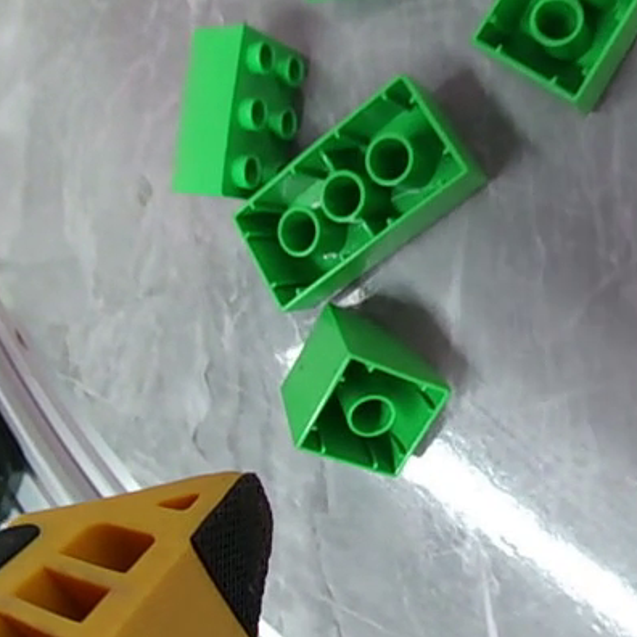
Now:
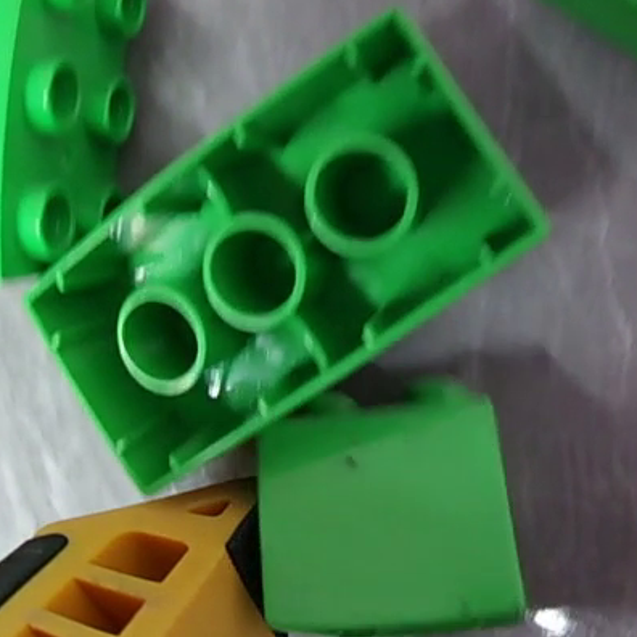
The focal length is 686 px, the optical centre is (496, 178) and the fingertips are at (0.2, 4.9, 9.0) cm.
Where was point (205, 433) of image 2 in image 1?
[313, 277]
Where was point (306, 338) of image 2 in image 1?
[364, 225]
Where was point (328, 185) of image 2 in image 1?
[379, 157]
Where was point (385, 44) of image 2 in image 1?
[402, 91]
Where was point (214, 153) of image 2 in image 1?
[326, 143]
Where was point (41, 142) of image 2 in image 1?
[245, 135]
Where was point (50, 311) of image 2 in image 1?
[245, 220]
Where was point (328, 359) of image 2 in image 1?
[373, 234]
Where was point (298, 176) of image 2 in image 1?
[370, 154]
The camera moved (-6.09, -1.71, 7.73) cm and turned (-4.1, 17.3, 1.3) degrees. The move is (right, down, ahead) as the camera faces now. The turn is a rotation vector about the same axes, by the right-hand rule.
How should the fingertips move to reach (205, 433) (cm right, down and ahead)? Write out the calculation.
Same point in image 1: (313, 277)
Lens distortion: too large to triangulate
Depth ≈ 8.1 cm
Right of the camera ≈ -3.9 cm
Down from the camera ≈ 3.4 cm
From the fingertips = (right, down, depth) − fingertips = (-3.9, 3.4, 8.1) − (0.2, 4.9, 9.0) = (-4.1, -1.5, -0.9) cm
Between the fingers? maybe
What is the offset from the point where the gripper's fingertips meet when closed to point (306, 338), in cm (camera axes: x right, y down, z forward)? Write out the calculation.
Same point in image 1: (364, 225)
Lens distortion: small
Without the rotation = (364, 225) rotated by (4.1, -17.3, -1.3) degrees = (130, 184)
Parallax in x = 130 − 306 = -176 px
Pixels from centre = 130 − 496 = -366 px
Depth = (focal length × move right − pixels from centre × move ahead) / parallax = (686 × (-6.09) − (-366) × 7.73) / (-176) = (-4177.74 − (-2829.18)) / (-176) = -1348.56 / (-176) = 7.7 cm
Right of the camera = (x − centre x) × depth / focal length = (306 − 496) × 7.7 / 686 = -2.1 cm
Down from the camera = (y − centre y) × depth / focal length = (338 − 178) × 7.7 / 686 = 1.8 cm
From the fingertips = (right, down, depth) − fingertips = (-2.1, 1.8, 7.7) − (0.2, 4.9, 9.0) = (-2.3, -3.1, -1.3) cm
Between the fingers? no
